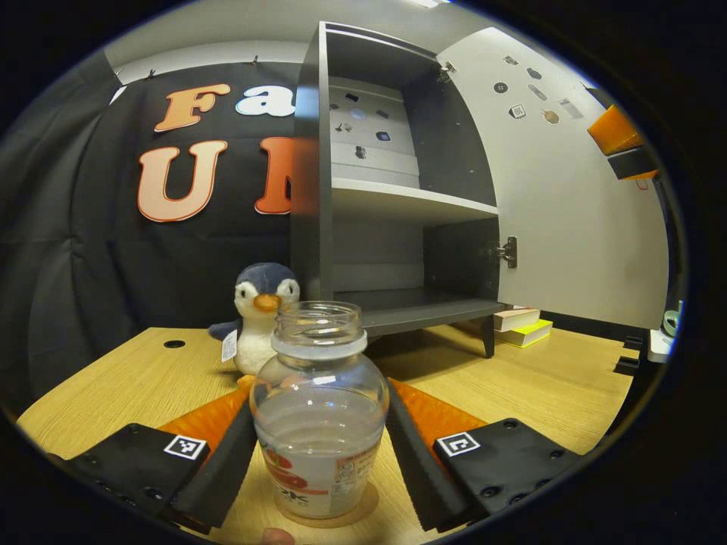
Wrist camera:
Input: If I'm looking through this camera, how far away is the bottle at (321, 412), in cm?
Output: 8.3
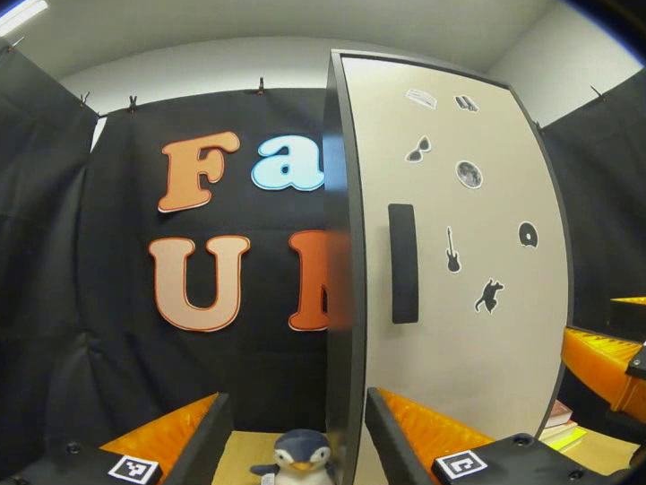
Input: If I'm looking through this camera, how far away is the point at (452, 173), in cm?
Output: 36.0
